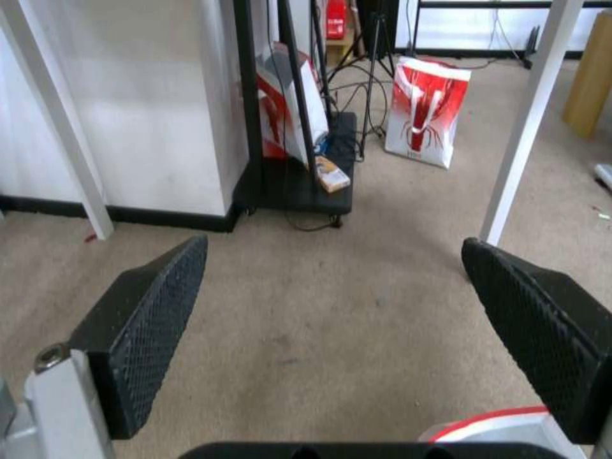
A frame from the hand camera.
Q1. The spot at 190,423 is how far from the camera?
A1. It's roughly 63.5 centimetres from the lens.

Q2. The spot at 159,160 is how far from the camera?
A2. It's roughly 96.3 centimetres from the lens.

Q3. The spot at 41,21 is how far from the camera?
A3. It's roughly 81.2 centimetres from the lens.

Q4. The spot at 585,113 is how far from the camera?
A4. It's roughly 152.5 centimetres from the lens.

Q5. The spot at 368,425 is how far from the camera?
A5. It's roughly 62.2 centimetres from the lens.

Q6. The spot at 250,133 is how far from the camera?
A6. It's roughly 100.2 centimetres from the lens.

